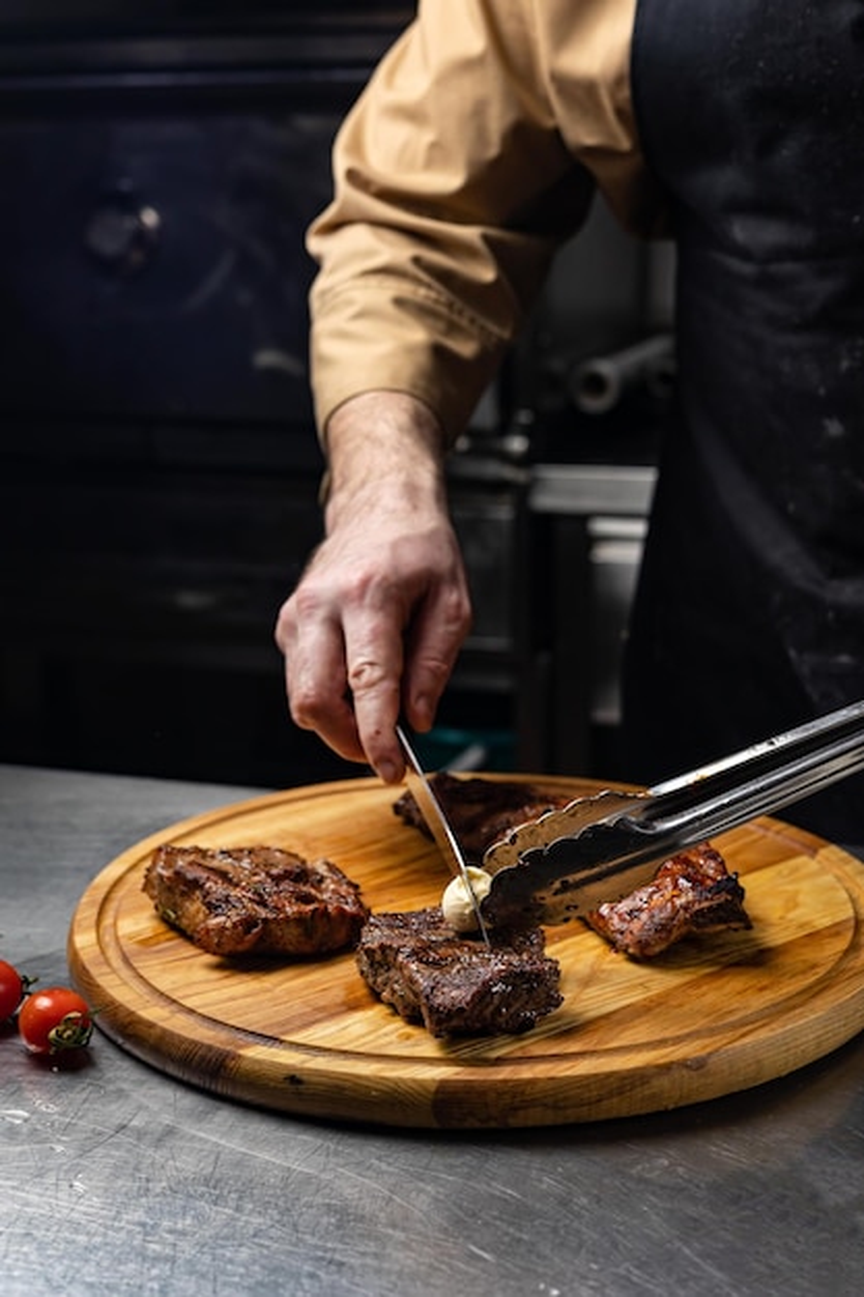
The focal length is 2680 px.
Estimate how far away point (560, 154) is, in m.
1.599
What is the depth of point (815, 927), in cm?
126.1
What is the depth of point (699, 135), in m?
1.501
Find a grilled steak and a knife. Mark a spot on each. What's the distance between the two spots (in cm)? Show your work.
Grilled steak: at (255, 900), depth ≈ 123.5 cm
Knife: at (440, 827), depth ≈ 134.6 cm
Difference across the image ≈ 8.9 cm
Depth difference = 134.6 - 123.5 = 11.1 cm
Straight-line distance = sqrt(difference across the image^2 + depth difference^2) = sqrt(8.9^2 + 11.1^2) = 14.2 cm
